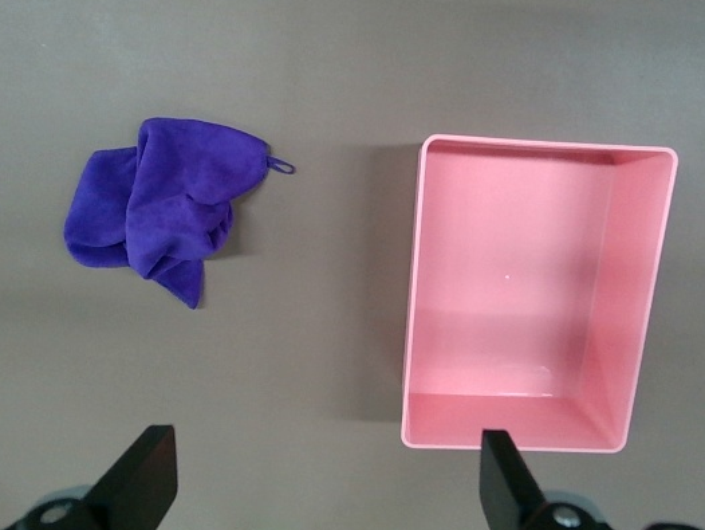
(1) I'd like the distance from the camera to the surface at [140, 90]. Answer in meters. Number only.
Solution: 0.552
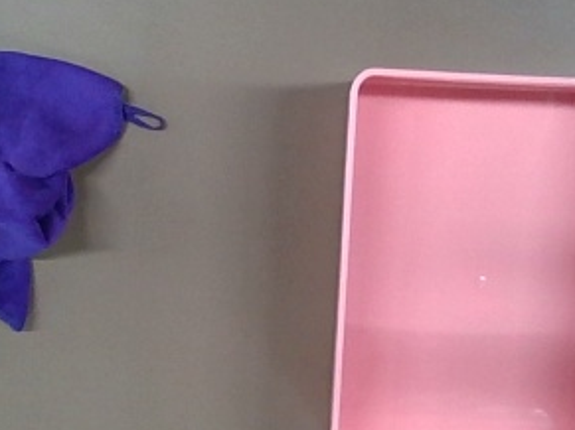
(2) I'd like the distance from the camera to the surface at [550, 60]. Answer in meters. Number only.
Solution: 0.570
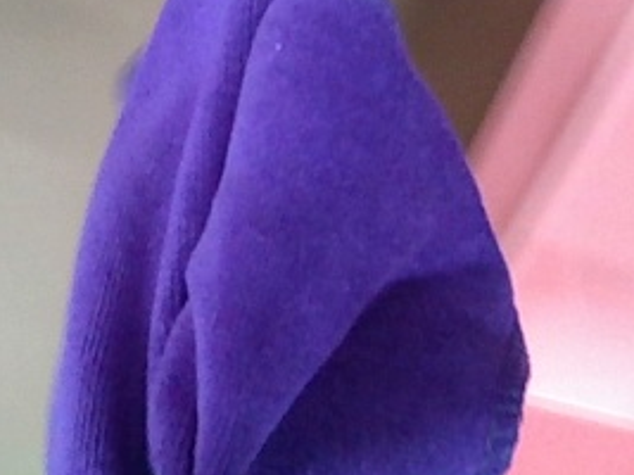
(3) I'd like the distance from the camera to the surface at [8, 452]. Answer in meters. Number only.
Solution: 0.578
